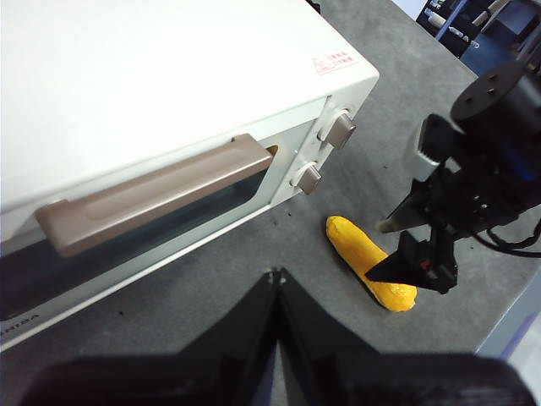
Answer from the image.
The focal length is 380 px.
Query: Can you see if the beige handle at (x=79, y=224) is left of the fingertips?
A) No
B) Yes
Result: B
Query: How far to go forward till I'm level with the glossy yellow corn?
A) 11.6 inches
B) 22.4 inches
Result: A
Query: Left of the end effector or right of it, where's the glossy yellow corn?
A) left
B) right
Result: B
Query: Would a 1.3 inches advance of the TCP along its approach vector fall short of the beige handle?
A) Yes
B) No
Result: A
